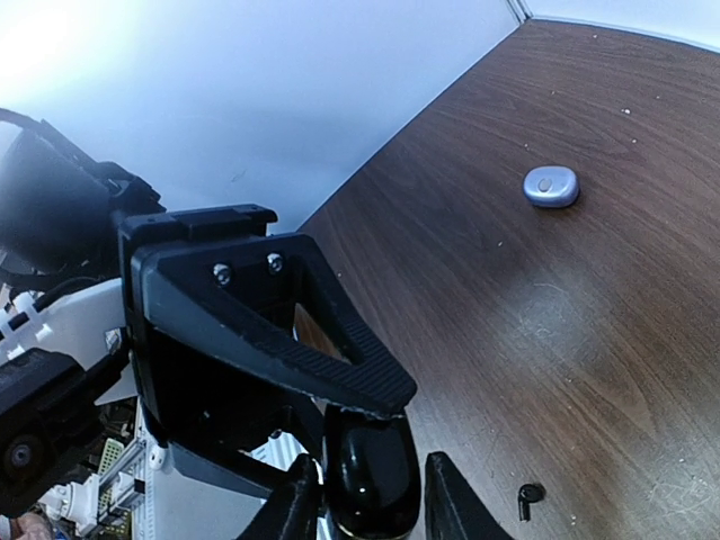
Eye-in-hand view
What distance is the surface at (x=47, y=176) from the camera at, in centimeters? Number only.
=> 12.8
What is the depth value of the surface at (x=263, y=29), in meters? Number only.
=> 0.554
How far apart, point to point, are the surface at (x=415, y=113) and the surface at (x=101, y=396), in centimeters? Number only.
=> 74.2
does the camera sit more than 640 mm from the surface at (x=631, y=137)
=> no
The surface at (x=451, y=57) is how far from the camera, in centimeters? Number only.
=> 67.8
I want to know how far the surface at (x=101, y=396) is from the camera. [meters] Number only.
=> 0.108
